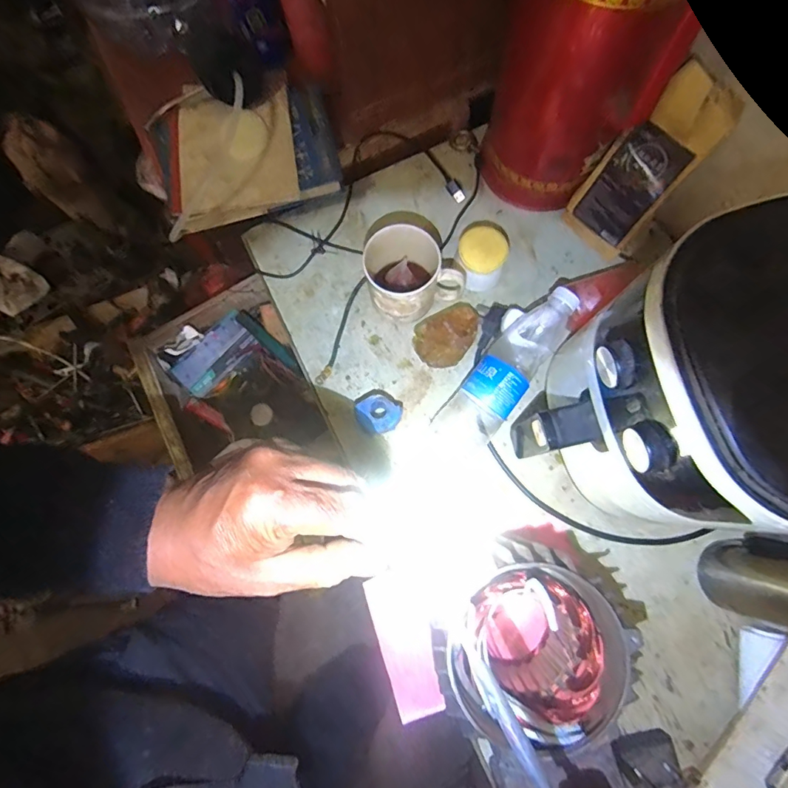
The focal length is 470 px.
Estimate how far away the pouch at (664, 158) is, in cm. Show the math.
Endpoints: (720, 82), (588, 244)
Actual size ≈ 23.5 cm
Size in pixels = √((720 − 588)² + (244 − 82)²) = 209 px
Depth = focal length × actual size ÷ size in pixels = 470 × 23.5 ÷ 209 = 52.8 cm
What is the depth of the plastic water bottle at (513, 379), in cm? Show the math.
Endpoints: (571, 290), (445, 448)
Actual size ≈ 22.7 cm
Size in pixels = √((571 − 445)² + (448 − 290)²) = 202 px
Depth = focal length × actual size ÷ size in pixels = 470 × 22.7 ÷ 202 = 52.8 cm
